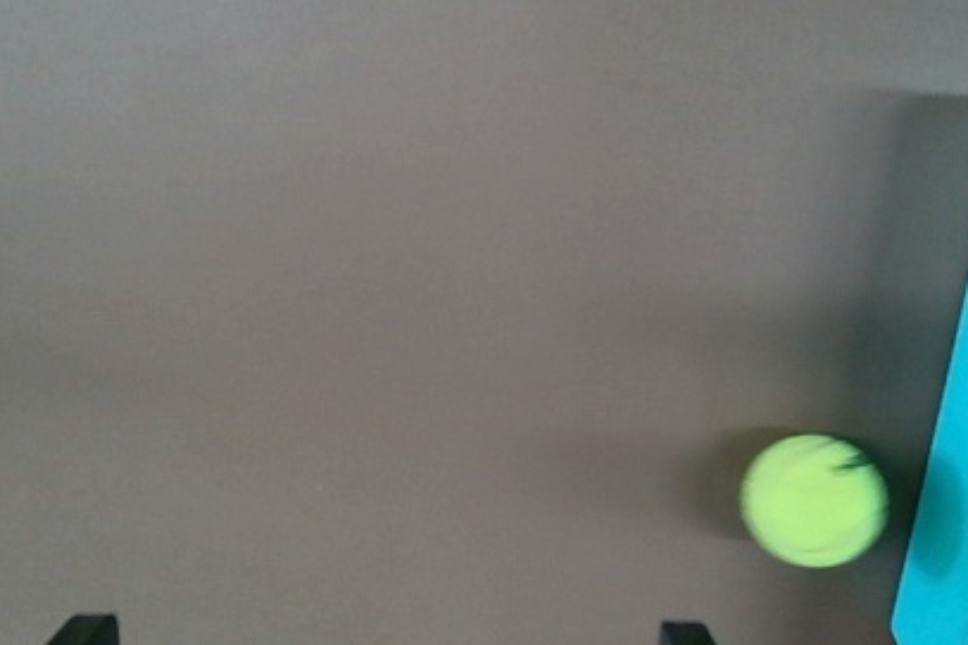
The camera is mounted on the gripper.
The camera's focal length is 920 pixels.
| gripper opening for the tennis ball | 6.7 cm. |
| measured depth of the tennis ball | 44.0 cm. |
